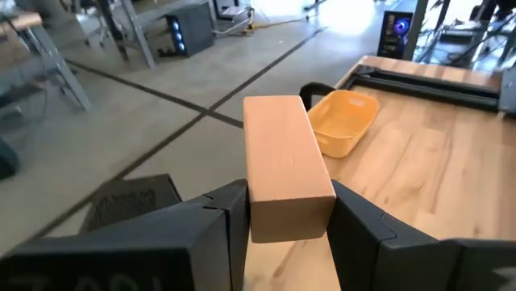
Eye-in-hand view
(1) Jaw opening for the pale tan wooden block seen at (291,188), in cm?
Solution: Best guess: 2.8 centimetres.
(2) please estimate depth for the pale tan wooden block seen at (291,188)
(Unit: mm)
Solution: Approximately 90 millimetres.
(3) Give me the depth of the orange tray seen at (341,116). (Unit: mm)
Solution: Close to 576 millimetres.
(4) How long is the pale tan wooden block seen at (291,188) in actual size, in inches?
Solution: Best guess, 2.6 inches.
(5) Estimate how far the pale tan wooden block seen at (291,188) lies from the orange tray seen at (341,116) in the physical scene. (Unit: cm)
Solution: The distance is about 52.1 centimetres.
